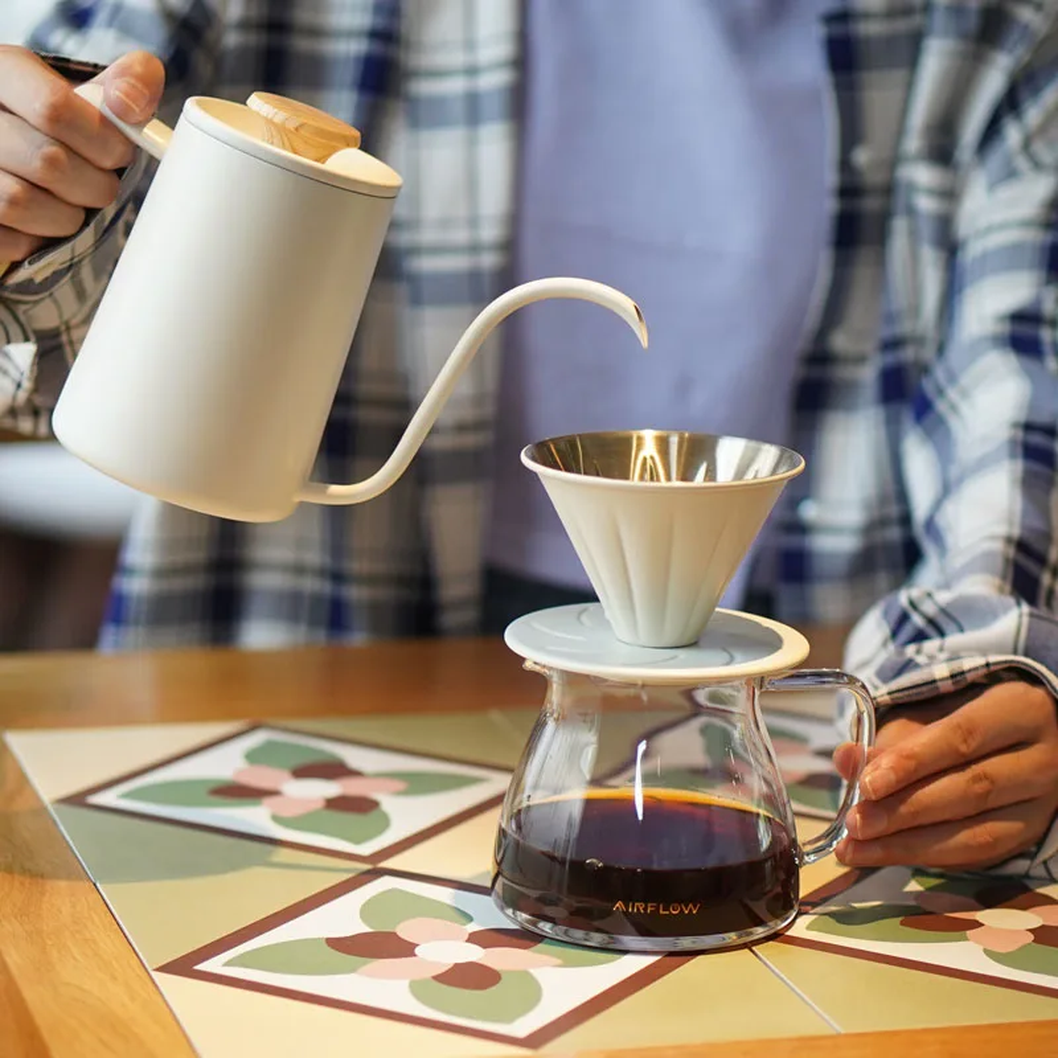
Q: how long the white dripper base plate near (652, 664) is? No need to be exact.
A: Roughly 12 centimetres
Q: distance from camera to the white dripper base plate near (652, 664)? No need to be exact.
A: Roughly 84 centimetres
